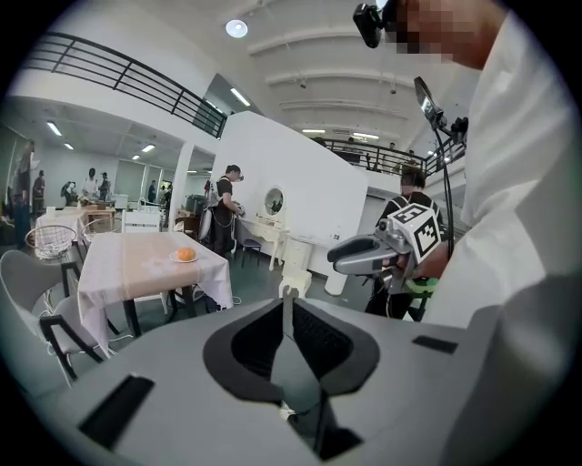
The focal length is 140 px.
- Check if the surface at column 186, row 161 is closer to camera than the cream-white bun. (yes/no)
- No cream-white bun in this image.
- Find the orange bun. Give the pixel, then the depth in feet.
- column 185, row 254, 2 ft
